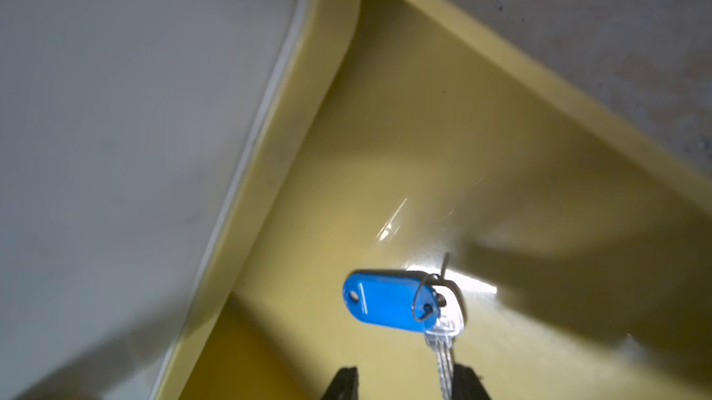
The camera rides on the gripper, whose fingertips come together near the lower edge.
Give me the side offset to the blue tag, measured from the fingertips.
left by 0.3 inches
How much more must the gripper move forward for its fingers to be level with the blue tag?
1) 1.7 inches 2) 2.5 inches
1) 1.7 inches
